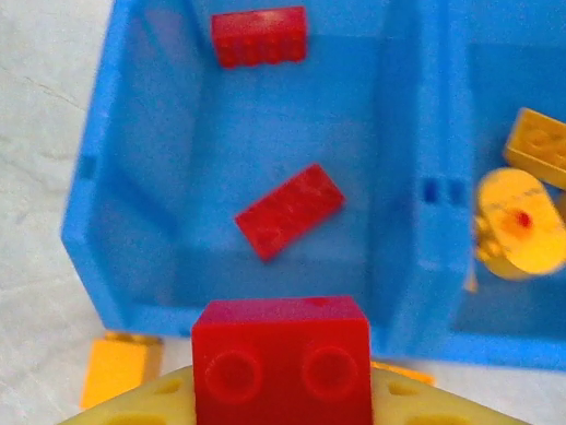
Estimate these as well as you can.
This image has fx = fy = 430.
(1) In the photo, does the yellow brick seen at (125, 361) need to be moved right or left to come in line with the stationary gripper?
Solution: right
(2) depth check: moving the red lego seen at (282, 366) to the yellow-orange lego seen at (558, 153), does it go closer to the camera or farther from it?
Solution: farther
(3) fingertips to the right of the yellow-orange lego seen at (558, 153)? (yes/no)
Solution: no
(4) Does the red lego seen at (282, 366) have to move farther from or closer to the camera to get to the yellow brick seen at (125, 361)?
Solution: farther
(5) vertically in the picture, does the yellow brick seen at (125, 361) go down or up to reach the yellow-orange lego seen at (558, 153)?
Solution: up
